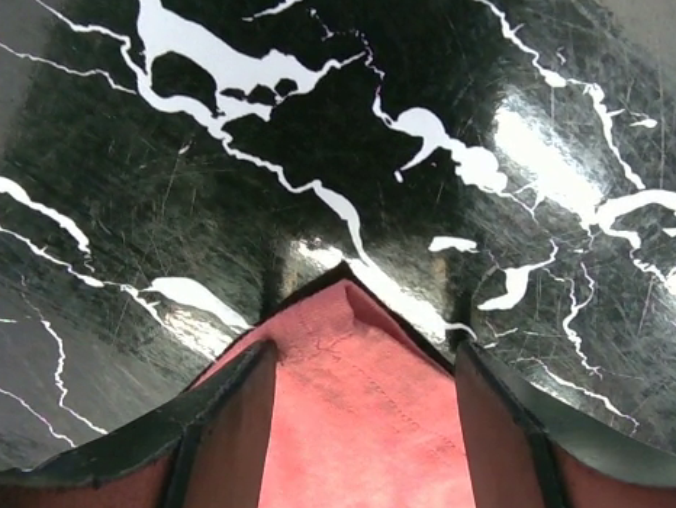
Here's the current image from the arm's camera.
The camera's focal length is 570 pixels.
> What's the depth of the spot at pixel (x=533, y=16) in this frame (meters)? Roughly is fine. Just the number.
0.11
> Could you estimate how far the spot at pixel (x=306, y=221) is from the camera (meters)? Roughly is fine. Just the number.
0.13
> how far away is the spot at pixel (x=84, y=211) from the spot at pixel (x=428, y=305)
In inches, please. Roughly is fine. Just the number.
3
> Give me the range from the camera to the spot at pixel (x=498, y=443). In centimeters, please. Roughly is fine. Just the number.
10
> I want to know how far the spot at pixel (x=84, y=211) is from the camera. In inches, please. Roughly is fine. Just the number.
5
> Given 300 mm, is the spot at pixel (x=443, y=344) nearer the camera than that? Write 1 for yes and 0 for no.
1
